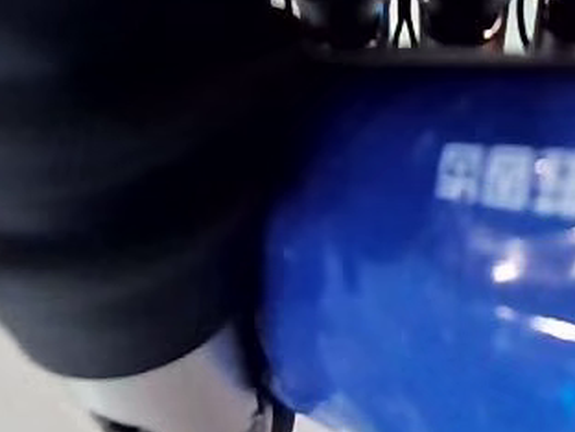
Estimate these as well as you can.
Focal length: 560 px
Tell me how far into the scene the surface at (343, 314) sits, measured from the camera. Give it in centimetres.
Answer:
about 7.1 cm
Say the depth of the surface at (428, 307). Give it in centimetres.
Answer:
about 6.1 cm
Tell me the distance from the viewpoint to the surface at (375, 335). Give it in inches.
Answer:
about 2.7 in
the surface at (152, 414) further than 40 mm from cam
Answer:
yes
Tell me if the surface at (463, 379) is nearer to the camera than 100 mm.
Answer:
yes
